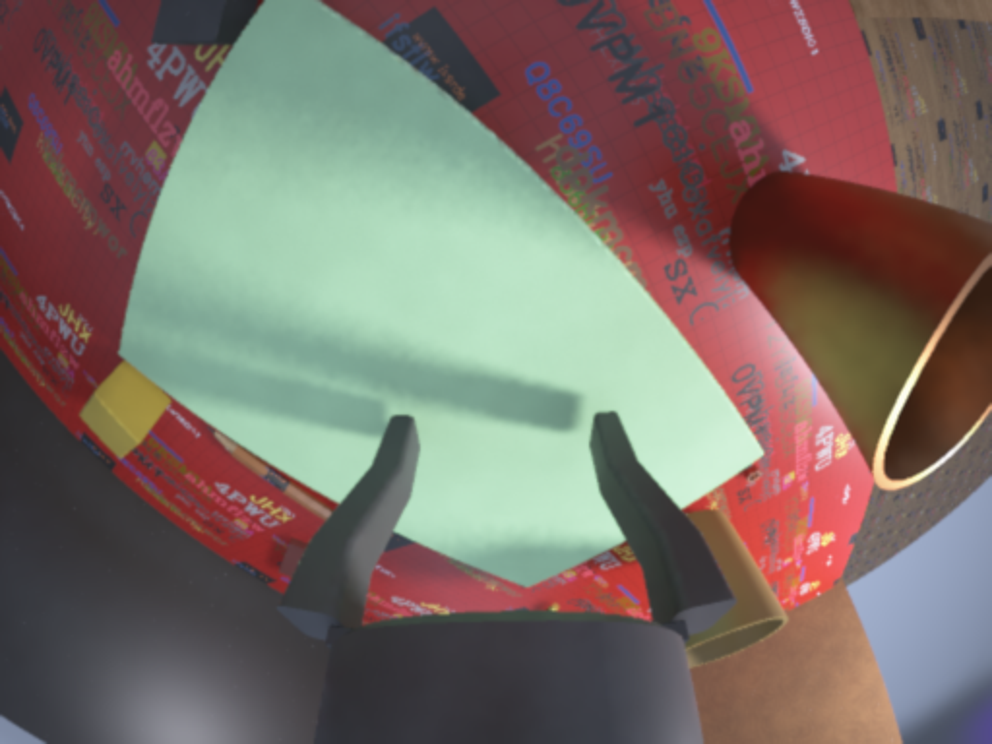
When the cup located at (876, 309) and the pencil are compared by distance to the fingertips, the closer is the cup.
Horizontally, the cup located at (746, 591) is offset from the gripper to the right.
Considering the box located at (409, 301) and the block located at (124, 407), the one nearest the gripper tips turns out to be the box.
